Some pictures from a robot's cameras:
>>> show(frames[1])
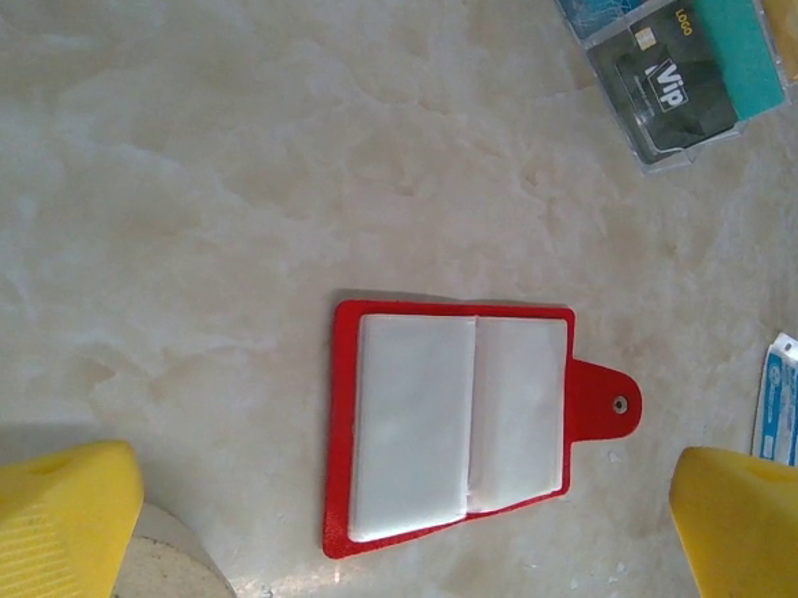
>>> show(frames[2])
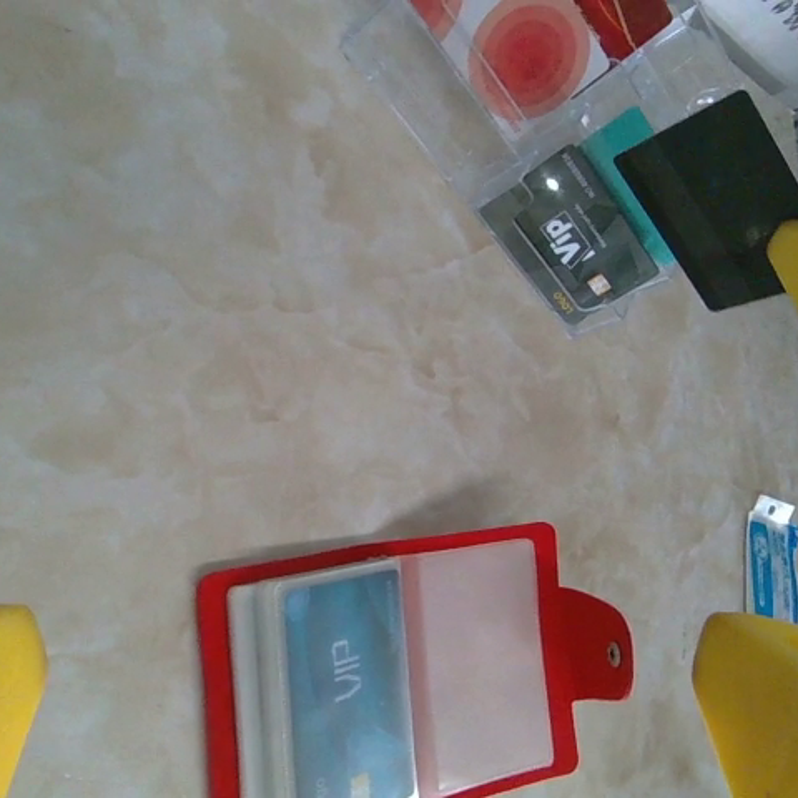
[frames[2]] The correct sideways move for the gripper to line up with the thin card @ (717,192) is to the right.
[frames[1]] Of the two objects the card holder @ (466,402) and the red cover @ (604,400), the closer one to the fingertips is the card holder.
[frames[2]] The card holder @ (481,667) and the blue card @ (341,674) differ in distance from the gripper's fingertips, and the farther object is the card holder.
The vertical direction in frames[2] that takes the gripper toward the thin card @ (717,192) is up.
